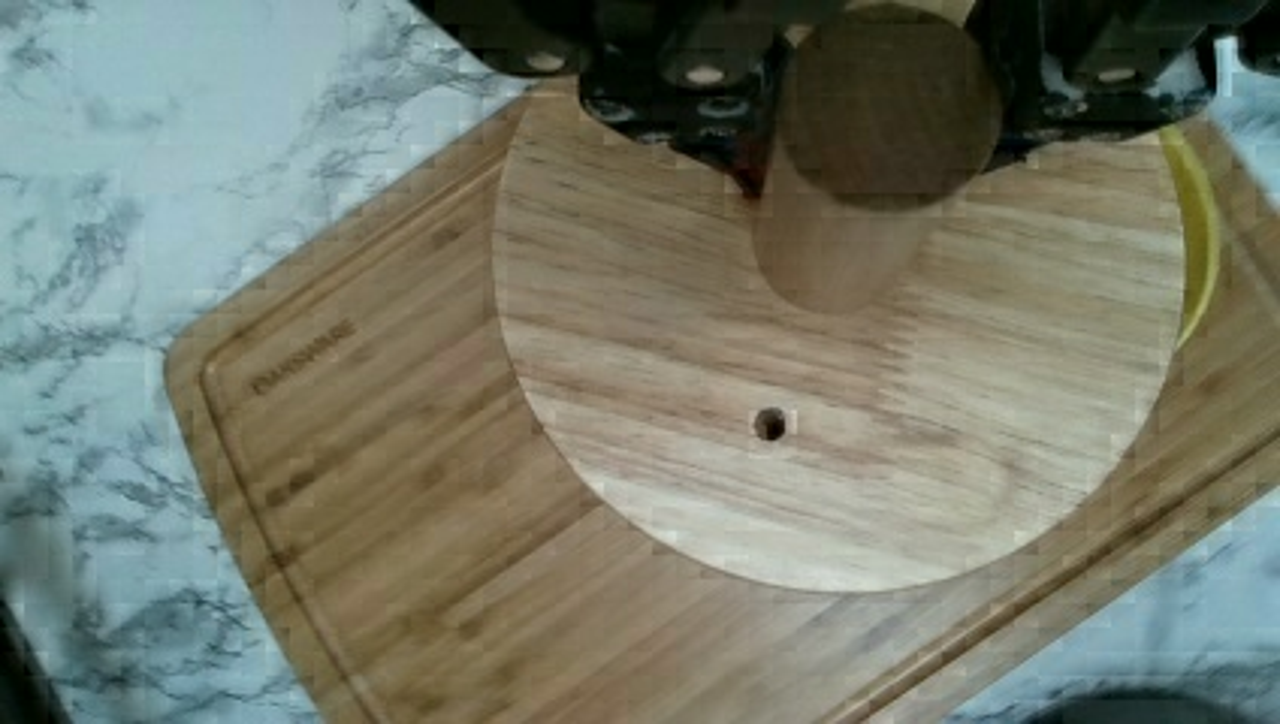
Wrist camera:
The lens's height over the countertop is 388 millimetres.
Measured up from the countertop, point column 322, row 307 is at 19 millimetres.
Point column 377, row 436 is 20 millimetres above the countertop.
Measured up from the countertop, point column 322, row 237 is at 18 millimetres.
